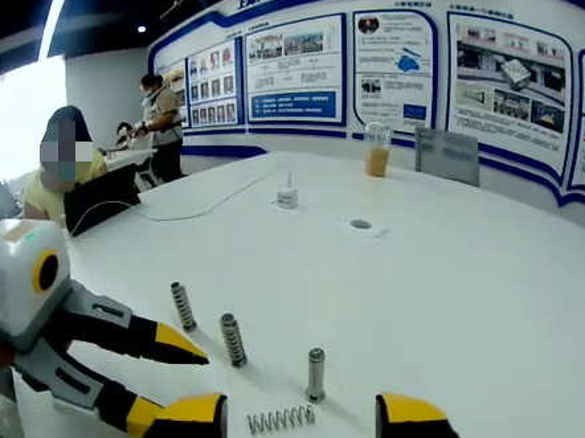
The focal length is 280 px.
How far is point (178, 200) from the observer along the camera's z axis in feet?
2.285

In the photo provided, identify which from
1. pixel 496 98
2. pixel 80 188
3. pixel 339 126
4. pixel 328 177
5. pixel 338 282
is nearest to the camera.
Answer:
pixel 338 282

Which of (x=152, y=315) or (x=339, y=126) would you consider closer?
(x=152, y=315)

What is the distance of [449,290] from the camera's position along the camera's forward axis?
0.320 metres

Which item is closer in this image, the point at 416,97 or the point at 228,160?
the point at 416,97

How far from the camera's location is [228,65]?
9.327 ft

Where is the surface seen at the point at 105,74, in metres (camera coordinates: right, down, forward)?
(-3.005, -2.508, 3.335)

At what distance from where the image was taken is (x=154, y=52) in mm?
3647

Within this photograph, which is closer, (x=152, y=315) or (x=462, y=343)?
(x=462, y=343)

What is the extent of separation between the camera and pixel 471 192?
76.5cm

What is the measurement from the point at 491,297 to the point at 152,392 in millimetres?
421

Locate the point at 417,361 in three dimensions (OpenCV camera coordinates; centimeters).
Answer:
(12.0, 13.2, 22.0)

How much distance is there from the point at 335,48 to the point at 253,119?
1226 mm

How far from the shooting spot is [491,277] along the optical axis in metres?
0.341

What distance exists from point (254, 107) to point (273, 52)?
65.8 centimetres

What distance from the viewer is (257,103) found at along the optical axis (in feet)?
9.202

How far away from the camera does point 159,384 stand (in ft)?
0.665

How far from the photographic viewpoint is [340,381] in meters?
0.209

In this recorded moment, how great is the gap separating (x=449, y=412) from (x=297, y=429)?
0.131m

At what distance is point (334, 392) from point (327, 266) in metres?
0.200

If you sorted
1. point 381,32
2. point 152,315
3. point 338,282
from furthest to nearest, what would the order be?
point 381,32 → point 338,282 → point 152,315

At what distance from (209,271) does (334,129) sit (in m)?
2.242

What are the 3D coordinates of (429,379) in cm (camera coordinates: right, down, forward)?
(12.6, 14.1, 20.0)
